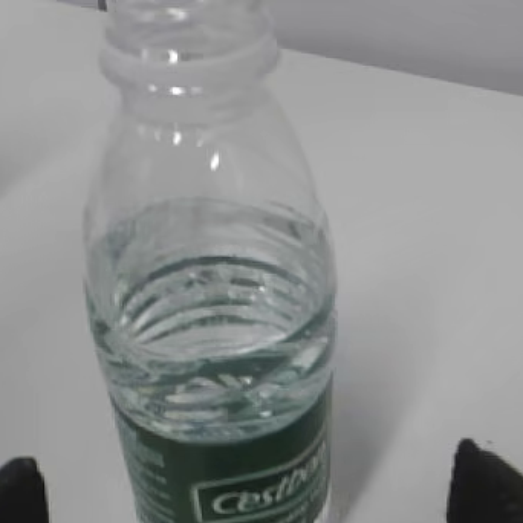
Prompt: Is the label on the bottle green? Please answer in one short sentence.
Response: Yes, the label is green.

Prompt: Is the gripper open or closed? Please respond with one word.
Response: Open

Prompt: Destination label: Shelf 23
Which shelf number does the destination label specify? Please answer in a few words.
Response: Shelf 23

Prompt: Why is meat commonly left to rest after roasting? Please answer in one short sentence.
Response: Resting helps the meat retain its juices when it is carved.

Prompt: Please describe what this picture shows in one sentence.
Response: The picture shows a clear plastic bottle with a green label, partly filled with clear liquid, standing on a pale surface between two dark gripper fingertips.

